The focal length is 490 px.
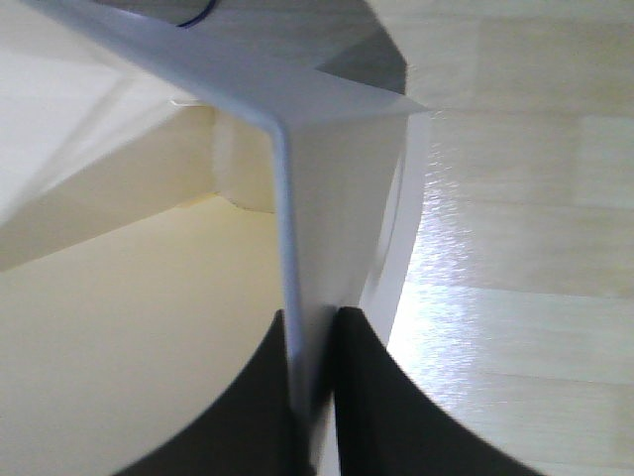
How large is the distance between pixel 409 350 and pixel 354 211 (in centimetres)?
63.7

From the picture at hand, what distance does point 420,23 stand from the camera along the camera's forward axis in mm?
688

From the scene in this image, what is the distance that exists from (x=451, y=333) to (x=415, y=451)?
696 millimetres

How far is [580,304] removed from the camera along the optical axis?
0.703 m

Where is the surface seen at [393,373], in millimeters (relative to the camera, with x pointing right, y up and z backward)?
(14, -27, -89)

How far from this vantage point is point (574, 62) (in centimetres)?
67.9

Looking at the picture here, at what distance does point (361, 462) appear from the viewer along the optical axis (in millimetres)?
60

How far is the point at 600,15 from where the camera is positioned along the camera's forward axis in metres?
0.672

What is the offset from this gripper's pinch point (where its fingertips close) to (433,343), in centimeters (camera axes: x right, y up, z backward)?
(17.1, -14.8, -60.3)

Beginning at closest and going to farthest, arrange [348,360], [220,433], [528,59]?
[220,433], [348,360], [528,59]

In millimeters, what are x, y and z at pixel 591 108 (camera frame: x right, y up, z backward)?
(379, 158, -682)

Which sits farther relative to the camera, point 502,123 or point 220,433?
point 502,123

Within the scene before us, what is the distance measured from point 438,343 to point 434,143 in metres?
0.293

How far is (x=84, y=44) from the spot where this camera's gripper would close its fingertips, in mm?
270

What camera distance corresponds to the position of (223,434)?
0.068 metres

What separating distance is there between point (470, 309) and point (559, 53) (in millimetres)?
379

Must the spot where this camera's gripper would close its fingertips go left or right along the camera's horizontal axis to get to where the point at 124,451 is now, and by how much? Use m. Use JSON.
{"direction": "left", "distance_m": 0.067}

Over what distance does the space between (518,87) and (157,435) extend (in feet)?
2.184

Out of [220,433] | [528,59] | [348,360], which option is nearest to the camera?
[220,433]

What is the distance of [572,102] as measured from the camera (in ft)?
2.243

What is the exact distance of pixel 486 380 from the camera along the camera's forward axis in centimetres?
72.2

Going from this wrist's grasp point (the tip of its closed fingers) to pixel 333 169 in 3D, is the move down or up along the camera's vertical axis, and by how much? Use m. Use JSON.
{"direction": "up", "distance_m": 0.041}

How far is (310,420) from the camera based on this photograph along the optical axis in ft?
0.351

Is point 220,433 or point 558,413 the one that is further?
point 558,413

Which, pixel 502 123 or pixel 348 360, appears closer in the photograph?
pixel 348 360

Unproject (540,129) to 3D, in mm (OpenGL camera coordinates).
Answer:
(312, 131, -689)

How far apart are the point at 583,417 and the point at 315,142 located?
0.795 meters
